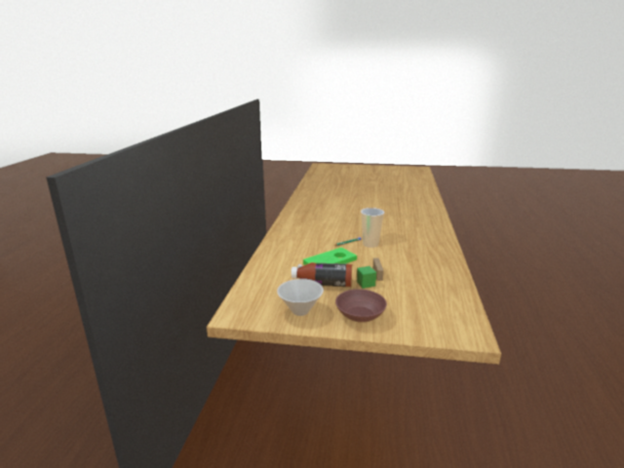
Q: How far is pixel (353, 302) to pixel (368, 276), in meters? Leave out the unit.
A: 0.10
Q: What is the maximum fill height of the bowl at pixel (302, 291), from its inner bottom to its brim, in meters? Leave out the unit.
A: 0.05
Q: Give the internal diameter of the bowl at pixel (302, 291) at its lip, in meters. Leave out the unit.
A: 0.10
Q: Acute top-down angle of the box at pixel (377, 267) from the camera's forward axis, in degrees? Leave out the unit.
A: 2
